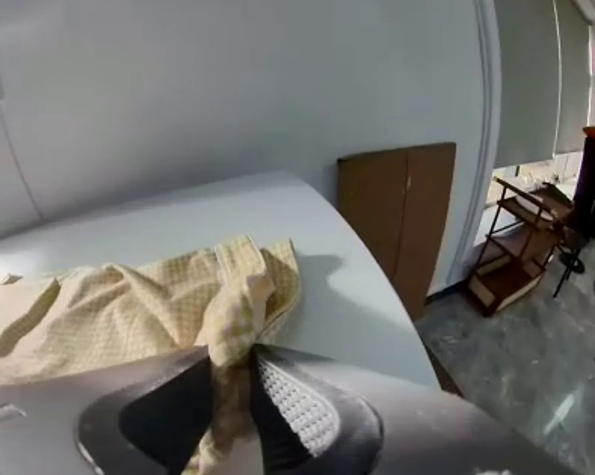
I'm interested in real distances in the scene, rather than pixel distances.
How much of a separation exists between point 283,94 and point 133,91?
0.432 metres

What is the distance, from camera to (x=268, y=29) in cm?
50.5

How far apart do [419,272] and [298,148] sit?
942 mm

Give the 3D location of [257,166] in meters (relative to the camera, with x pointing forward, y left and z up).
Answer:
(0.686, 0.119, 0.223)

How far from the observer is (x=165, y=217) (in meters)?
0.391

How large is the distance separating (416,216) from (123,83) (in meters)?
1.184

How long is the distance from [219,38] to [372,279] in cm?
68.4

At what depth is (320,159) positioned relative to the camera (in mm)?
746

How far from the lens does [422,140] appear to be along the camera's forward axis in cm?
85.7

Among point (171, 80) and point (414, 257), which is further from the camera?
point (414, 257)

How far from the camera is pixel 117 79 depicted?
419 millimetres

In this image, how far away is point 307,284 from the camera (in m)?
0.218

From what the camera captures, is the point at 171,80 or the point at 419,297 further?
the point at 419,297

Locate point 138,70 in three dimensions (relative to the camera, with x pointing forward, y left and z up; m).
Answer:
(0.432, 0.404, 0.469)

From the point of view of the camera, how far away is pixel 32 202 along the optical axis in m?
0.445

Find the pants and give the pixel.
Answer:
[231,306]

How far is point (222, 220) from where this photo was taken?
0.359 meters

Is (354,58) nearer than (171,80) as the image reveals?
No
